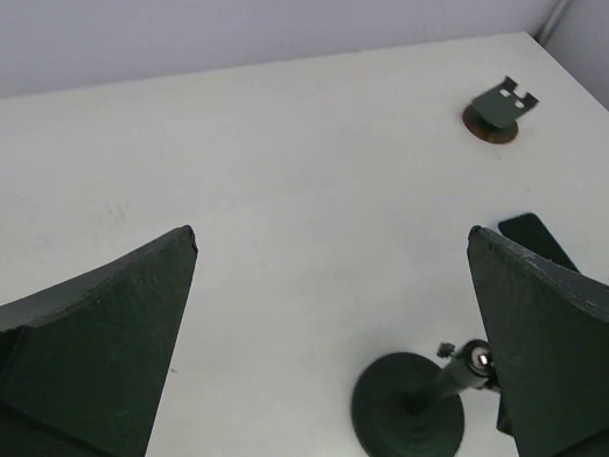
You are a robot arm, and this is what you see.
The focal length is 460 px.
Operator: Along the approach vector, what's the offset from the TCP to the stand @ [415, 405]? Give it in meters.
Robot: About 0.032 m.
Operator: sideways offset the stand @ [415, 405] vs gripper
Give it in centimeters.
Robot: Right by 7.9 cm.
